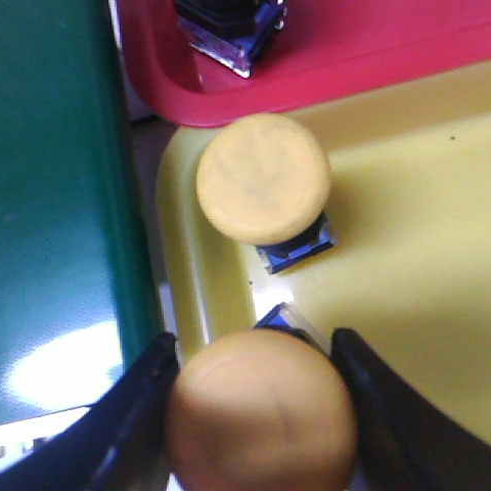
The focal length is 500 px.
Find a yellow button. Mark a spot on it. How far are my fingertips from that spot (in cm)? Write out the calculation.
Where the fingertips would meet: pixel (265, 371), depth ≈ 11.7 cm
Yellow button: pixel (263, 173), depth ≈ 14.2 cm
Ahead = object depth − fingertip depth = 14.2 − 11.7 = 2.5 cm
Right of the fingertips ≈ 0.0 cm
Down from the fingertips ≈ -4.9 cm
Distance = √(ahead² + right² + down²) = √(2.5² + 0.0² + (-4.9)²) = 5.5 cm
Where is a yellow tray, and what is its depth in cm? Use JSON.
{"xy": [454, 265], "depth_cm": 20.1}
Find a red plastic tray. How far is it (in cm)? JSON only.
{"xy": [339, 48], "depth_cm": 22.3}
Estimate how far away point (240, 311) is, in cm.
20.2
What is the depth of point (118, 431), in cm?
7.5
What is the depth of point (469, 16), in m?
0.217
